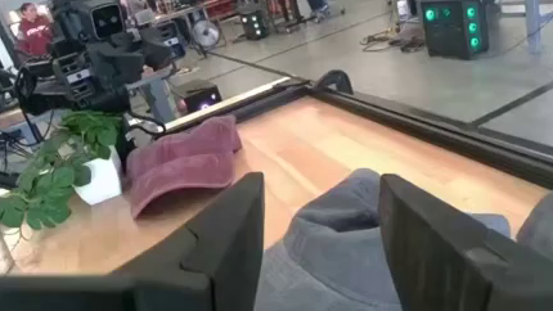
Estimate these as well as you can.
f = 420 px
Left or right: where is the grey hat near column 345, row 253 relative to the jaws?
Right!
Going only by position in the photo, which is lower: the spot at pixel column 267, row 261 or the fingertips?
In the photo, the spot at pixel column 267, row 261 appears lower than the fingertips.
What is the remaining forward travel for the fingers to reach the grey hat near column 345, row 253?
6.0 inches more.
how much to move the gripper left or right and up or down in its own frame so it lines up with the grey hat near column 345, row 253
Go 1.3 inches right and 5.1 inches down.
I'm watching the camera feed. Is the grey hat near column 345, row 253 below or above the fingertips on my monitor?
The grey hat near column 345, row 253 appears below the fingertips in the picture.
